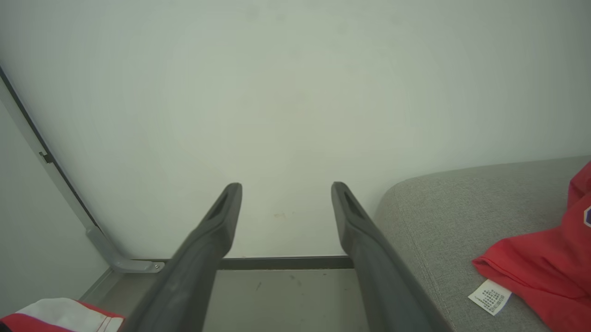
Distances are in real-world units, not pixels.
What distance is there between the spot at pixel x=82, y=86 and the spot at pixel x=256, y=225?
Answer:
556 mm
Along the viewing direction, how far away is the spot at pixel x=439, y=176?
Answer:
404 mm
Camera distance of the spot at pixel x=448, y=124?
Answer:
434 mm
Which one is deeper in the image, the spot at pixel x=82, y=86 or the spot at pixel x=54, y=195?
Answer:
the spot at pixel x=54, y=195
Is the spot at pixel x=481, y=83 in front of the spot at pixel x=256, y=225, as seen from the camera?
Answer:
yes
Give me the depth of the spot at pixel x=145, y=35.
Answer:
447 mm
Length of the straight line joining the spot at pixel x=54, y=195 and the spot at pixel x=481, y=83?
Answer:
1076 mm
